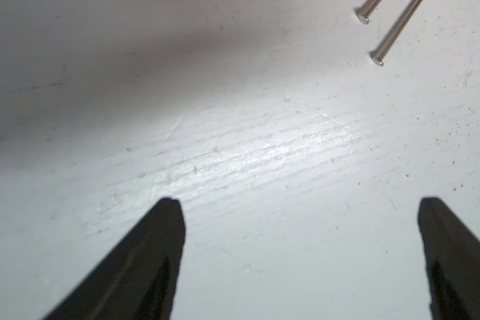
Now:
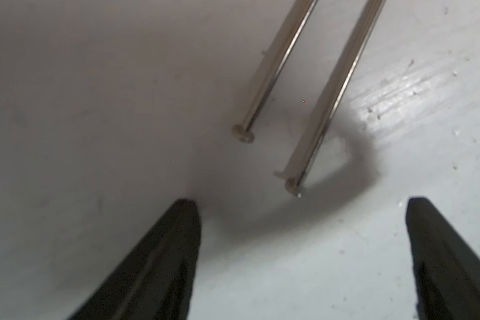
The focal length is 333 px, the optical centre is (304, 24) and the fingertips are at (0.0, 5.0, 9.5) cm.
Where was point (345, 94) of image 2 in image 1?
[409, 21]
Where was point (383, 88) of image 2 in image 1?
[424, 25]
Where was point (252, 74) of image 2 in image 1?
out of view
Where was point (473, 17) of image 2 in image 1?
[468, 5]
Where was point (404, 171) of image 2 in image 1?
[422, 77]
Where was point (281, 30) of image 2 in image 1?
out of view
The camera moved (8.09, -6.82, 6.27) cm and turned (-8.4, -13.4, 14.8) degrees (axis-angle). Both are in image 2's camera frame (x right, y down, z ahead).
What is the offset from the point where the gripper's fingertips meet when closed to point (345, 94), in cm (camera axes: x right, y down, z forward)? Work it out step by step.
Match in image 1: (409, 21)
Lens distortion: small
Without the rotation = (409, 21) rotated by (8.4, 13.4, -14.8) degrees = (494, -72)
Shift in y = -72 - 94 = -166 px
Pixels from centre = -72 - 24 = -96 px
Depth = (focal length × move down - pixels from centre × move ahead) / shift = (333 × (-6.82) - (-96) × 6.27) / (-166) = (-2271.06 - (-601.92)) / (-166) = -1669.14 / (-166) = 10.1 cm
Right of the camera = (x - centre x) × depth / focal length = (345 - 304) × 10.1 / 333 = 1.2 cm
Down from the camera = (y - centre y) × depth / focal length = (94 - 24) × 10.1 / 333 = 2.1 cm
Offset = (right, down, depth) - fingertips = (1.2, 2.1, 10.1) - (0.0, 5.0, 9.5) = (1.2, -2.9, 0.6) cm
Would closing now pinch that exact spot? no
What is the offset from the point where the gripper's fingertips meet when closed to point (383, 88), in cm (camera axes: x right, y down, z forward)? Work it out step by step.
Match in image 1: (424, 25)
Lens distortion: small
Without the rotation = (424, 25) rotated by (8.4, 13.4, -14.8) degrees = (513, -73)
Shift in y = -73 - 88 = -161 px
Pixels from centre = -73 - 24 = -97 px
Depth = (focal length × move down - pixels from centre × move ahead) / shift = (333 × (-6.82) - (-97) × 6.27) / (-161) = (-2271.06 - (-608.19)) / (-161) = -1662.87 / (-161) = 10.3 cm
Right of the camera = (x - centre x) × depth / focal length = (383 - 304) × 10.3 / 333 = 2.4 cm
Down from the camera = (y - centre y) × depth / focal length = (88 - 24) × 10.3 / 333 = 2.0 cm
Offset = (right, down, depth) - fingertips = (2.4, 2.0, 10.3) - (0.0, 5.0, 9.5) = (2.4, -3.0, 0.8) cm
Would closing now pinch that exact spot? no
